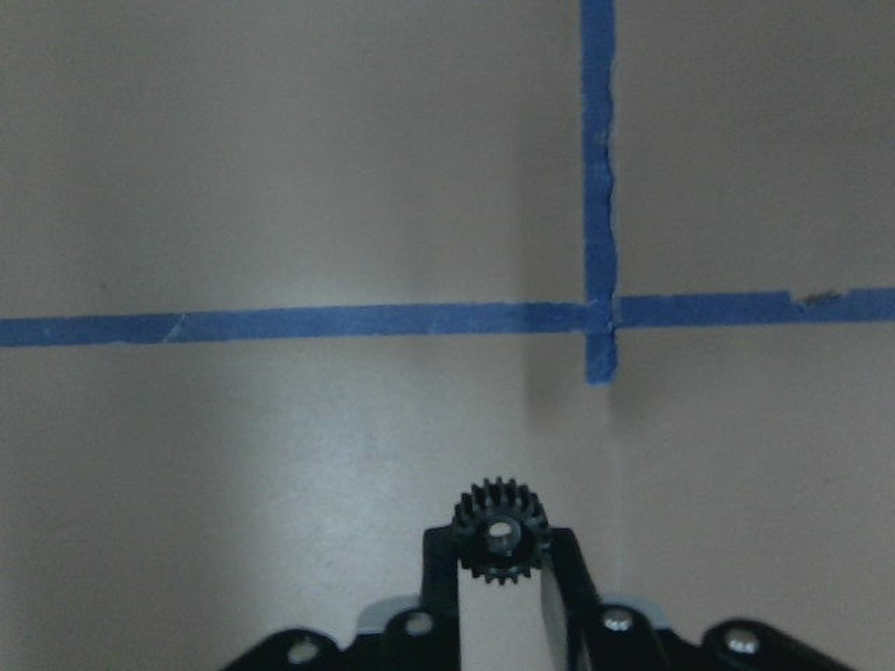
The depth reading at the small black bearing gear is sixteen centimetres.
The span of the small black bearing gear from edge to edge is two centimetres.
